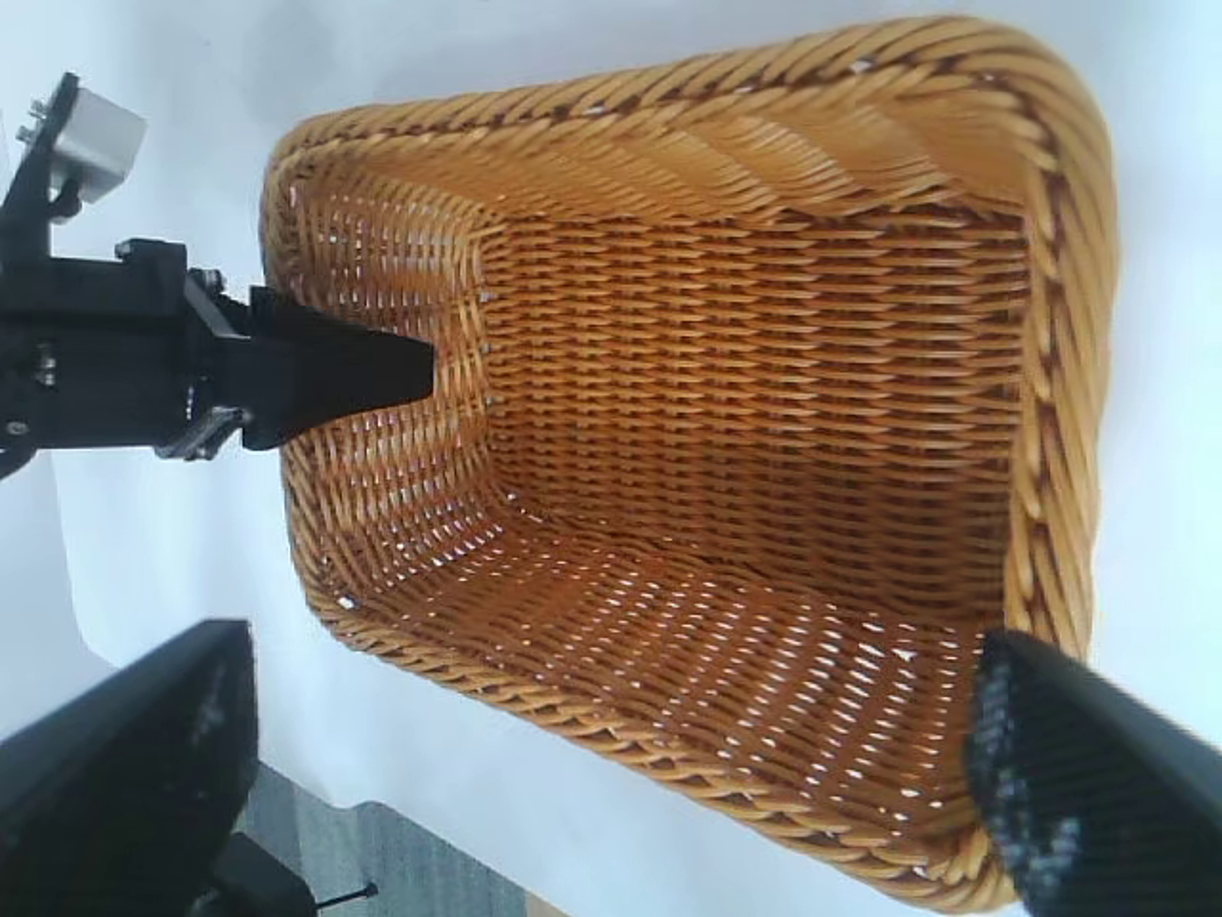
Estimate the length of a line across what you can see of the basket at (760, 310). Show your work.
True size ≈ 18.6 cm
Opposite edges: (674, 65), (744, 820)
Size in the image = √((744 − 674)² + (820 − 65)²) = 758 px
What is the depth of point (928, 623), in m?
0.297
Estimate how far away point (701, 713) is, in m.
0.280
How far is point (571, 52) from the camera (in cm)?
35.0
